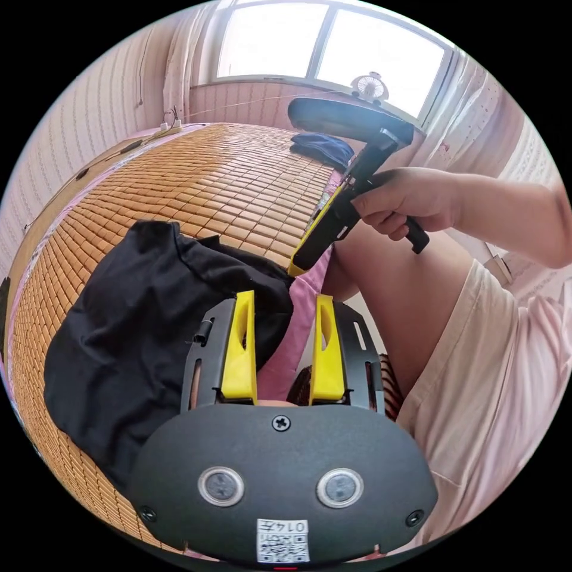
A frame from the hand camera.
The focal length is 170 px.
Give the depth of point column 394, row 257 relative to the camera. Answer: 0.210 meters from the camera.
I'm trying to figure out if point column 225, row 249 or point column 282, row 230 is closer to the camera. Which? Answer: That would be point column 225, row 249.
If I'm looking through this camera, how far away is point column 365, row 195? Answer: 0.116 meters from the camera.
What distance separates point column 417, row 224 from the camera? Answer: I'd estimate 0.145 meters.
